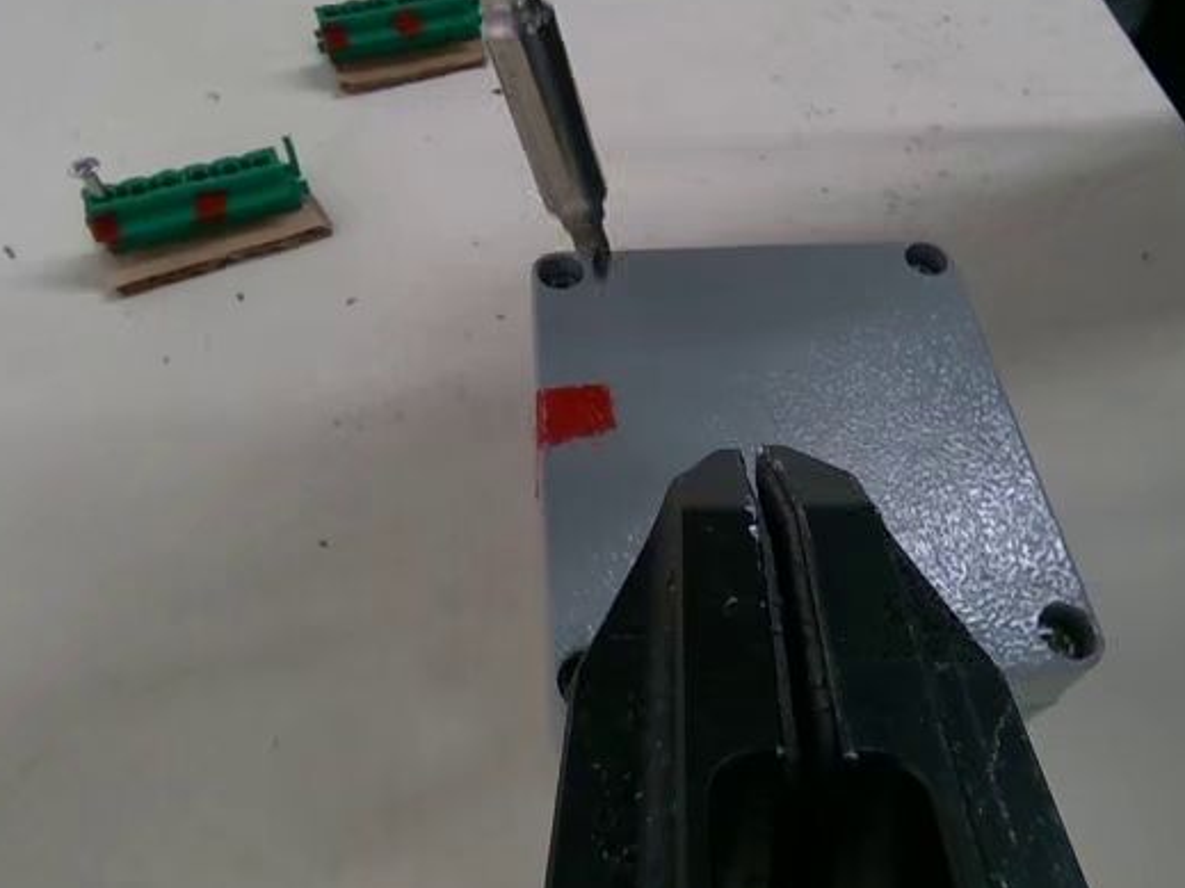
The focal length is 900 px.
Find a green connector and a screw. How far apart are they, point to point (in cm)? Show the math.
Green connector: at (170, 206), depth ≈ 21.2 cm
Screw: at (94, 183), depth ≈ 20.3 cm
Difference in the image plane ≈ 1.3 cm
Depth difference = 21.2 - 20.3 = 0.9 cm
Distance = √(difference in the image plane² + depth difference²) = √(1.3² + 0.9²) = 1.6 cm
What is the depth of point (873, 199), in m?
0.250
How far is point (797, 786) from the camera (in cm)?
6.1
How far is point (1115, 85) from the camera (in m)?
0.294
